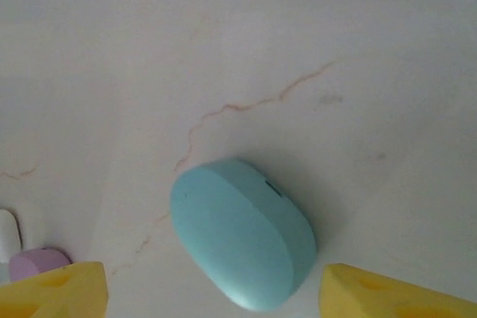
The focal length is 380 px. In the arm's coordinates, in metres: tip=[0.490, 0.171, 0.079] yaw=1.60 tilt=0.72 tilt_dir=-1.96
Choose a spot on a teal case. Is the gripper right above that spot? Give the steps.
Teal case: pixel (243, 231)
Going straight down, the gripper lands at: (293, 226)
Offset right in the picture ≈ -0.015 m
Offset up in the picture ≈ -0.004 m
Picture right, in the arm's axes = (cos(yaw), sin(yaw)) = (cos(1.60), sin(1.60)) = (-0.029, 1.000)
Picture up, in the arm's axes = (-sin(yaw), cos(yaw)) = (-1.000, -0.029)
Move = offset right × picture right + offset up × picture up = -0.015 × (-0.029, 1.000) + (-0.004) × (-1.000, -0.029) = (0.004, -0.015) m
New position = tip + move = (0.490, 0.171) + (0.004, -0.015) = (0.494, 0.156) m
Distance to move = √(0.004² + (-0.015)²) = 0.016 m
Lined up (within 0.02 m)? 0.016 < 0.02, so yes
